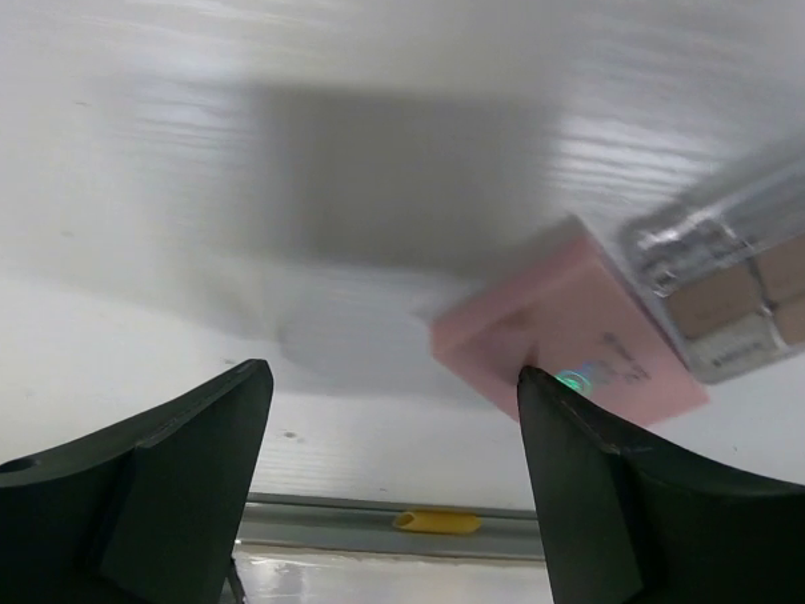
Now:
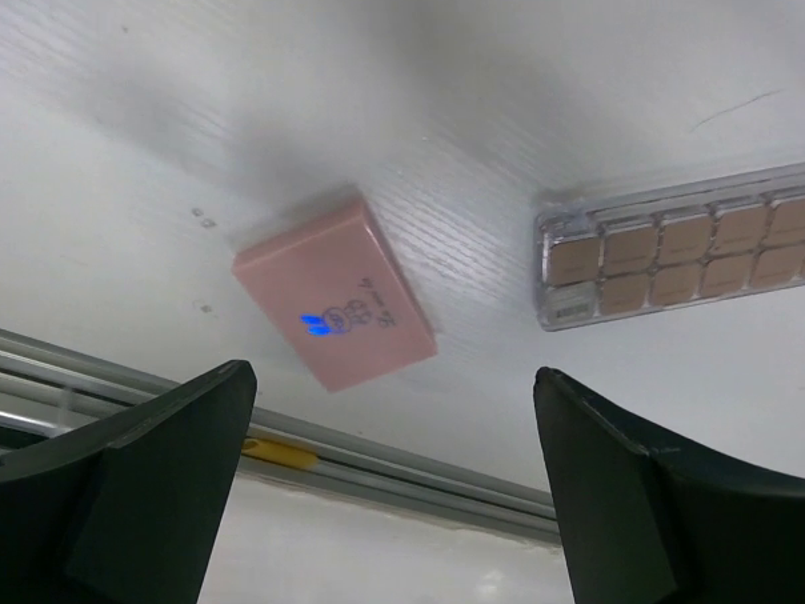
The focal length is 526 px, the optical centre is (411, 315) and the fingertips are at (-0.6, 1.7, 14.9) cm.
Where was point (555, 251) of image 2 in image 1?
[672, 298]
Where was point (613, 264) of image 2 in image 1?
[781, 287]
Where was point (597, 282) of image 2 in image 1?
[761, 313]
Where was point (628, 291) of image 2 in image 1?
out of view
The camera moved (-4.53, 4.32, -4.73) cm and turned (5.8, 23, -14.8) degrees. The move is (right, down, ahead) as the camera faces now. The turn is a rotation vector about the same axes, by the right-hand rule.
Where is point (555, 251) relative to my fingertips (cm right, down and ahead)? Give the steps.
Match in image 1: (672, 298)
Lens distortion: small
With the camera's turn undone = (672, 298) rotated by (-5.8, -23, 14.8) degrees = (435, 386)
Shift in y = 386 − 251 = 135 px
Pixels from centre = 386 − 315 = 71 px
Depth = (focal length × move down − pixels from centre × move ahead) / shift = (526 × 4.32 − 71 × (-4.73)) / 135 = (2272.32 − (-335.83)) / 135 = 2608.15 / 135 = 19.3 cm
Right of the camera = (x − centre x) × depth / focal length = (555 − 411) × 19.3 / 526 = 5.3 cm
Down from the camera = (y − centre y) × depth / focal length = (251 − 315) × 19.3 / 526 = -2.3 cm
From the fingertips = (right, down, depth) − fingertips = (5.3, -2.3, 19.3) − (-0.6, 1.7, 14.9) = (5.9, -4.0, 4.4) cm
Between the fingers? no
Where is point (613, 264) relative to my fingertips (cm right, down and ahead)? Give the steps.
Match in image 1: (781, 287)
Lens distortion: small
With the camera's turn undone = (781, 287) rotated by (-5.8, -23, 14.8) degrees = (517, 397)
Shift in y = 397 − 264 = 133 px
Pixels from centre = 397 − 315 = 82 px
Depth = (focal length × move down − pixels from centre × move ahead) / shift = (526 × 4.32 − 82 × (-4.73)) / 133 = (2272.32 − (-387.86)) / 133 = 2660.18 / 133 = 20.0 cm
Right of the camera = (x − centre x) × depth / focal length = (613 − 411) × 20.0 / 526 = 7.7 cm
Down from the camera = (y − centre y) × depth / focal length = (264 − 315) × 20.0 / 526 = -1.9 cm
From the fingertips = (right, down, depth) − fingertips = (7.7, -1.9, 20.0) − (-0.6, 1.7, 14.9) = (8.3, -3.6, 5.1) cm
Between the fingers? no
